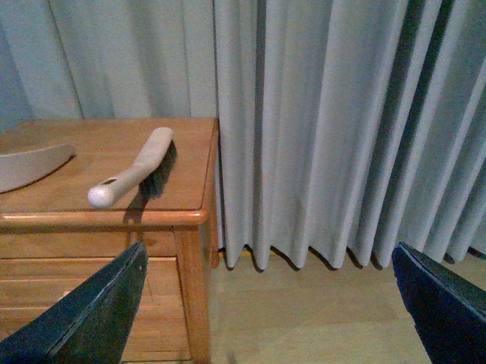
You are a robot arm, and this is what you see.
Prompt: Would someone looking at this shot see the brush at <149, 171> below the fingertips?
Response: No.

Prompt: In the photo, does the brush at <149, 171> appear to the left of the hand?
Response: yes

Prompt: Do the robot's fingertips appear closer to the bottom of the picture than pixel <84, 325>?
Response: No.

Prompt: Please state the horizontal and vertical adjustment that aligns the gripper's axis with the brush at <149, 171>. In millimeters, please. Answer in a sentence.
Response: To center the brush at <149, 171> on the tool axis, the gripper moves 137 mm to the left and 120 mm down.

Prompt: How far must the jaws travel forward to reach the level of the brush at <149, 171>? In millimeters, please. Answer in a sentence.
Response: The along-axis distance from the fingertips to the brush at <149, 171> works out to 292 mm.

